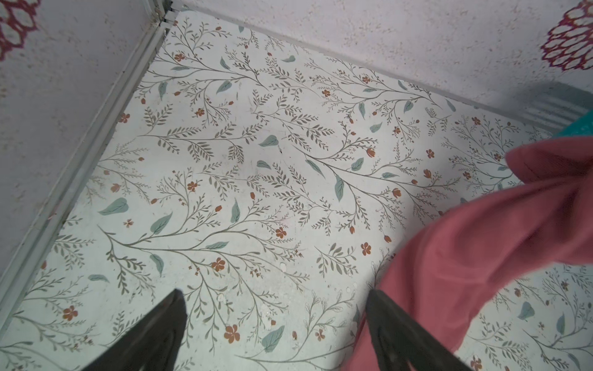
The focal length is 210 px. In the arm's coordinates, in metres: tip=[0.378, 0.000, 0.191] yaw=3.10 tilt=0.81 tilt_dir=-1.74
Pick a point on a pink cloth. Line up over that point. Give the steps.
Pink cloth: at (526, 227)
Where the gripper would land: (258, 275)
Gap right in the picture: about 0.302 m
Gap up in the picture: about 0.051 m
Picture right, in the arm's axes = (cos(yaw), sin(yaw)) = (cos(3.10), sin(3.10)) = (-0.999, 0.042)
Picture up, in the arm's axes = (-sin(yaw), cos(yaw)) = (-0.042, -0.999)
Move = gap right * picture right + gap up * picture up = 0.302 * (-0.999, 0.042) + 0.051 * (-0.042, -0.999) = (-0.304, -0.038) m
Goal = tip + move = (0.378, 0.000) + (-0.304, -0.038) = (0.074, -0.038) m
Length of the move = sqrt((-0.304)^2 + (-0.038)^2) = 0.306 m
Already lined up (within 0.02 m)? 0.306 >= 0.02, so no
